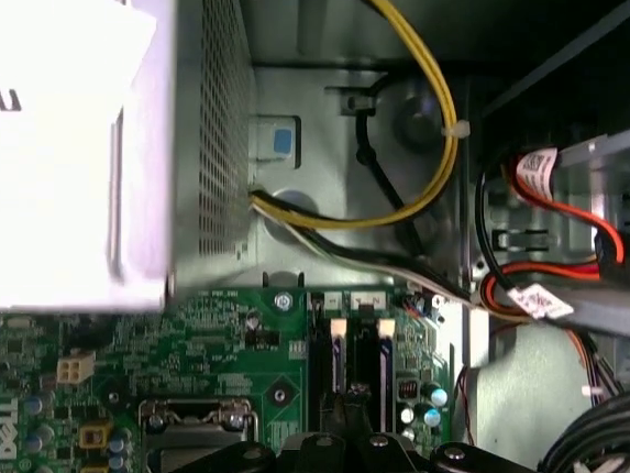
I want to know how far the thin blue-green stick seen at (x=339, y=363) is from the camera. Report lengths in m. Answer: About 0.192 m
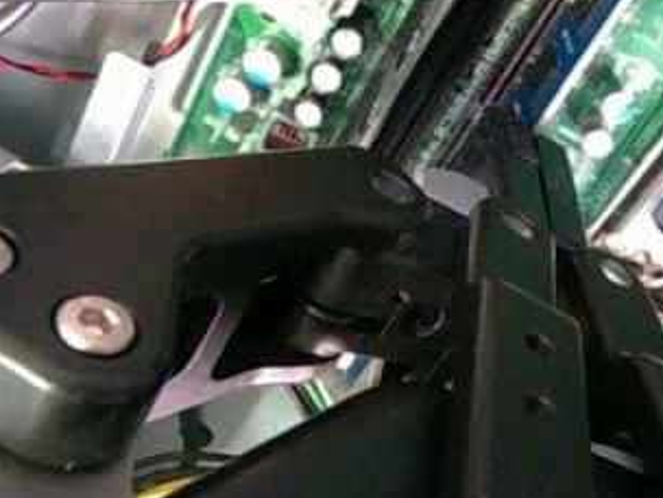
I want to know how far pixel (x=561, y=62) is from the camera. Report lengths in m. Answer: About 0.171 m
